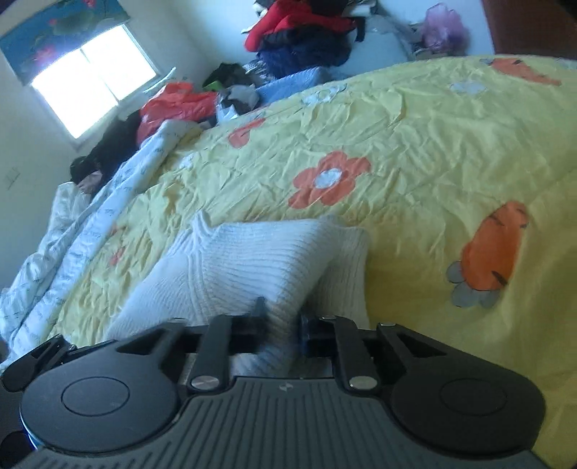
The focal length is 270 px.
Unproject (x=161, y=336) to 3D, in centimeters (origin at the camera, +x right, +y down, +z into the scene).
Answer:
(-3.8, 2.8, 7.3)

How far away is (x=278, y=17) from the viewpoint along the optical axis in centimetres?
114.3

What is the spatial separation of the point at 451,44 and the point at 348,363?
1.963m

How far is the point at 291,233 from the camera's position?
16.5 cm

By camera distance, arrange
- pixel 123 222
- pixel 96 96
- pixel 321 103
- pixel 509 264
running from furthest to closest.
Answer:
pixel 96 96 → pixel 123 222 → pixel 321 103 → pixel 509 264

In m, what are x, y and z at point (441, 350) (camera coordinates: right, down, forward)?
(0.046, 0.032, 0.065)

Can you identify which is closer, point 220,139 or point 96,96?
point 220,139

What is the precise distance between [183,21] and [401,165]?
3.115m

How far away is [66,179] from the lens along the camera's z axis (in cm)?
156.0

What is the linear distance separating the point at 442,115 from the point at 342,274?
0.886ft

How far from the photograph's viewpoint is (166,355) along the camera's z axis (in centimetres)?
6.2

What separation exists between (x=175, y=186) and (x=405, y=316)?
48.6cm

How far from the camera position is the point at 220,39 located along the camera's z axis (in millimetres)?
2080

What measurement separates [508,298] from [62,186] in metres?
1.170

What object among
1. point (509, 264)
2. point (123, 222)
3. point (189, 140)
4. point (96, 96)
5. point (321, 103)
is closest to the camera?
point (509, 264)

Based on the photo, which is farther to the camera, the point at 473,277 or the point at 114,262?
the point at 114,262

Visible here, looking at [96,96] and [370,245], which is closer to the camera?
[370,245]

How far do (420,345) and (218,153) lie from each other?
526 millimetres

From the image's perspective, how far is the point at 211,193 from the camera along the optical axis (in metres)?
0.425

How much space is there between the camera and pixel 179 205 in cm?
45.6

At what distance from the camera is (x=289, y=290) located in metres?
0.125

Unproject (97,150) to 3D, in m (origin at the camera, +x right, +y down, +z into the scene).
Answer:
(-0.805, -0.398, 0.909)

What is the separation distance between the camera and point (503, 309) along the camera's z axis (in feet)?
0.398
